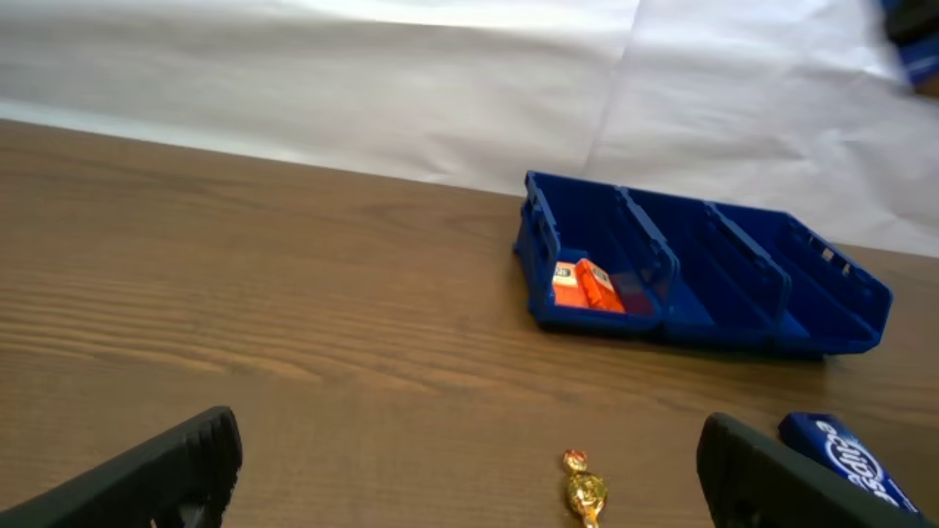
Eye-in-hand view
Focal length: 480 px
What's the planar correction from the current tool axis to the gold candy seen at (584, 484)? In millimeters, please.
The gripper should go 64 millimeters to the right and 157 millimeters down.
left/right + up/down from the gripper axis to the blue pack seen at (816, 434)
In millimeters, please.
The sideways and vertical offset from the gripper's axis to the blue pack seen at (816, 434) is 230 millimeters to the right and 171 millimeters down.
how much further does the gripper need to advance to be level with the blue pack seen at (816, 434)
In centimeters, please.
About 17.8 centimeters, forward only.
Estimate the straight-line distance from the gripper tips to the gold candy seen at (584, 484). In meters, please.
About 0.206 meters straight-line.
